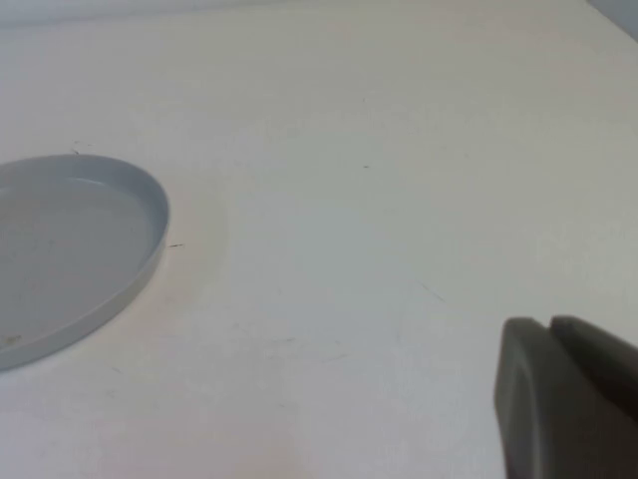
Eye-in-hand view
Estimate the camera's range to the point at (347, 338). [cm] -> About 30.7 cm.
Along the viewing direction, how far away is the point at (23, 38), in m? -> About 0.702 m.
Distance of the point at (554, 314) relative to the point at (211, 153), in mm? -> About 277 mm.
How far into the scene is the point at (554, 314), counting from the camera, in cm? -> About 31.3 cm.
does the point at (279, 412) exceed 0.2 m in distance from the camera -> Yes.
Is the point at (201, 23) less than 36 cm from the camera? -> No.
